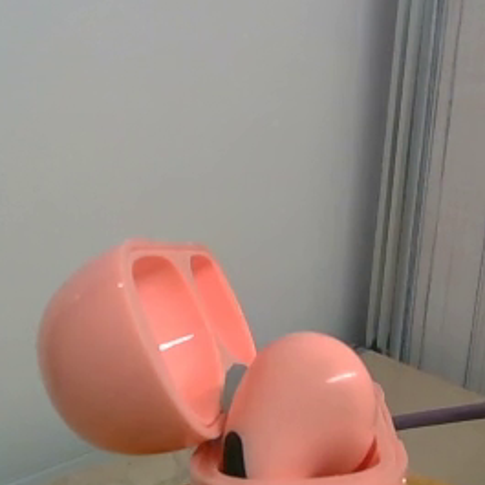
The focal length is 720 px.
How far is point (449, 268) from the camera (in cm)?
94.8
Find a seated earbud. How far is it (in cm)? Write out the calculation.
Position in the image: (302, 420)
Opposite edges: (231, 406), (376, 406)
Size in pixels = 376 − 231 = 145 px
Physical size ≈ 1.5 cm
Depth = focal length × physical size / size in pixels = 720 × 1.5 / 145 = 7.4 cm
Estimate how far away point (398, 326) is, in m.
1.017
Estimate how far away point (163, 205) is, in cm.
78.5
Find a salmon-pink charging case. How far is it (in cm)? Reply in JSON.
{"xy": [143, 334], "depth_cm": 7.6}
